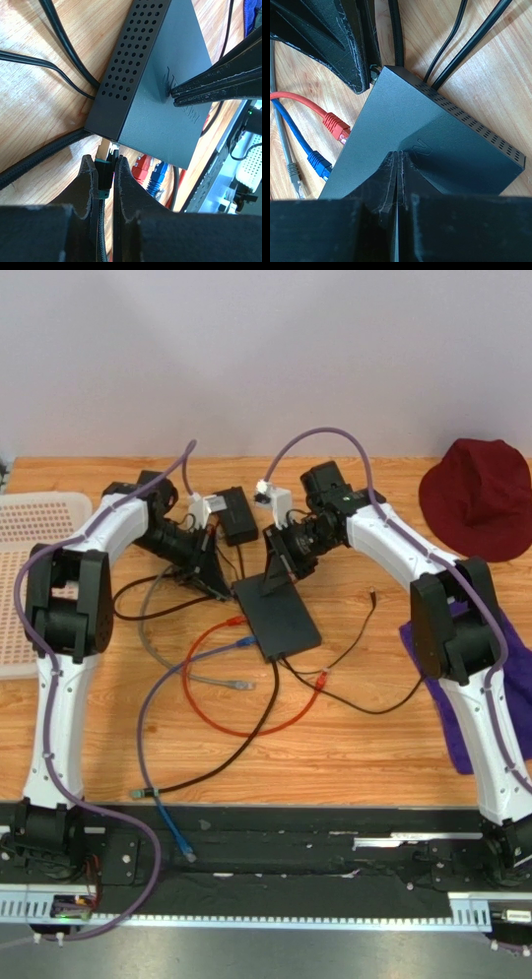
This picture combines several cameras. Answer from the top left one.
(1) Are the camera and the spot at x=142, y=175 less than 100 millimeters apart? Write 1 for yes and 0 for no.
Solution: 0
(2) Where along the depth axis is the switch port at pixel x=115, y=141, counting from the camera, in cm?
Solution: Roughly 12.6 centimeters.
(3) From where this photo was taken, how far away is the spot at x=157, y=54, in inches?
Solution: Depth: 5.3 inches.
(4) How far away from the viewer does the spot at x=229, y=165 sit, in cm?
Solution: It's 78.9 centimeters away.
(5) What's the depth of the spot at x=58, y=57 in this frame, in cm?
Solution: It's about 11.3 centimeters away.
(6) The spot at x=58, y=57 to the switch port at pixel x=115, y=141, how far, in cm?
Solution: I'd say 5.1 centimeters.
